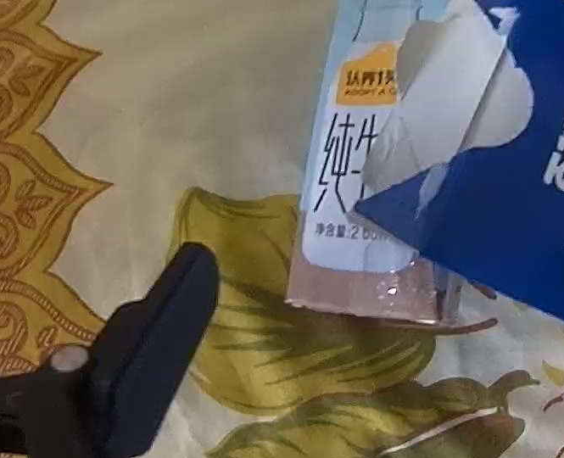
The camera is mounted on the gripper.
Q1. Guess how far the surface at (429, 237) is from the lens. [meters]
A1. 0.120 metres.

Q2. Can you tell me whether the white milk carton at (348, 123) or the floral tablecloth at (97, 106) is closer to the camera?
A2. The white milk carton.

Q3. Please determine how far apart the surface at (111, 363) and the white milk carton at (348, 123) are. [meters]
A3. 0.102 metres.

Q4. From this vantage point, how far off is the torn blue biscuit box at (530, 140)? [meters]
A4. 0.118 metres.

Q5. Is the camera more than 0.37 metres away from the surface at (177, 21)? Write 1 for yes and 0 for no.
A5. 0

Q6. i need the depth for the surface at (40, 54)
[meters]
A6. 0.213 metres.

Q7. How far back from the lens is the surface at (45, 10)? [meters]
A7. 0.219 metres.

